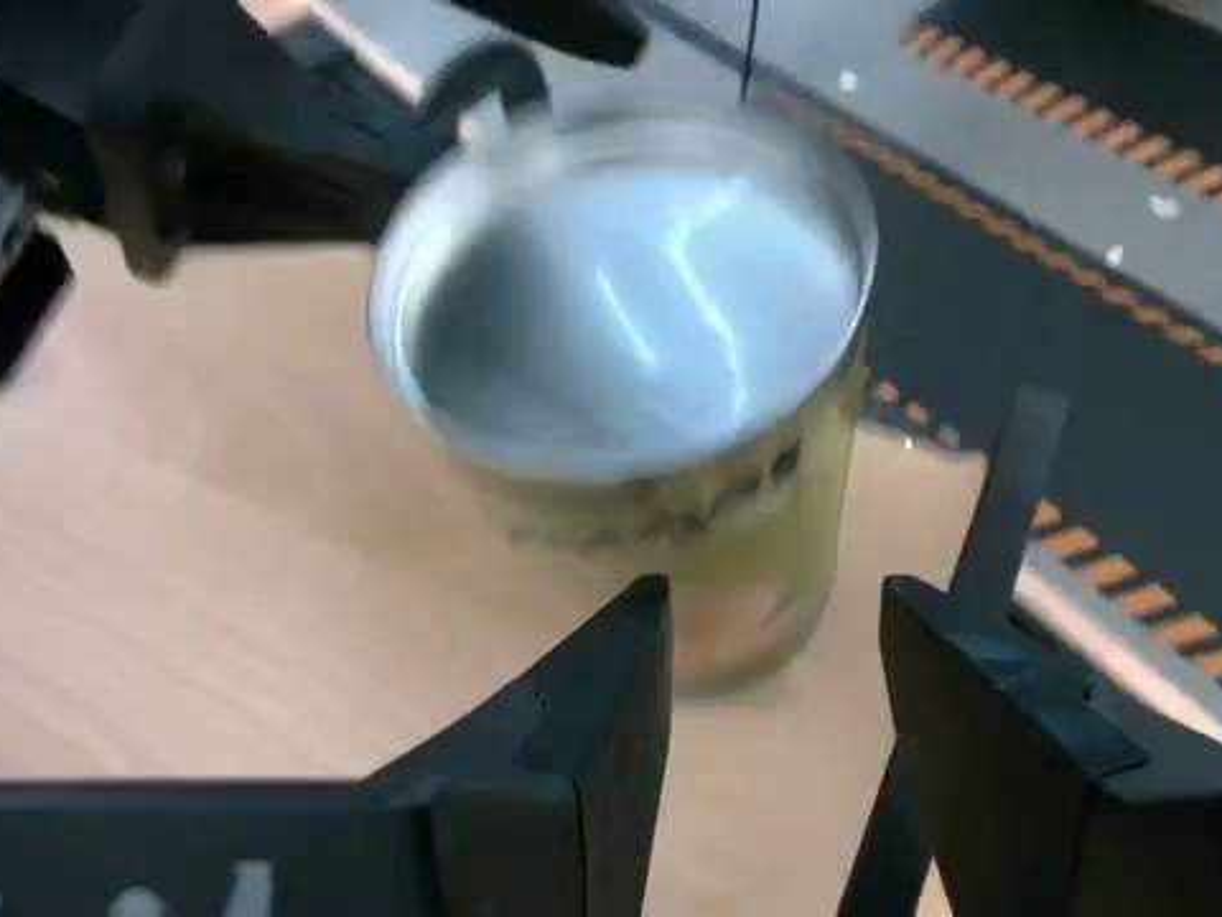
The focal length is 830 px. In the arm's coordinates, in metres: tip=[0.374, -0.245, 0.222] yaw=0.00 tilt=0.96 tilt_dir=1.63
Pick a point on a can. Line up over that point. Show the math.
Can: at (627, 250)
Going straight down, the gripper lands at: (794, 754)
Offset right in the picture: about -0.021 m
Offset up in the picture: about 0.049 m
Picture right, in the arm's axes = (cos(yaw), sin(yaw)) = (cos(0.00), sin(0.00)) = (1.000, 0.000)
Picture up, in the arm's axes = (-sin(yaw), cos(yaw)) = (0.000, 1.000)
Move = offset right * picture right + offset up * picture up = -0.021 * (1.000, 0.000) + 0.049 * (0.000, 1.000) = (-0.021, 0.049) m
Target = tip + move = (0.374, -0.245) + (-0.021, 0.049) = (0.353, -0.196) m
Distance to move = sqrt((-0.021)^2 + 0.049^2) = 0.053 m
Already lined up (within 0.02 m)? 0.053 >= 0.02, so no
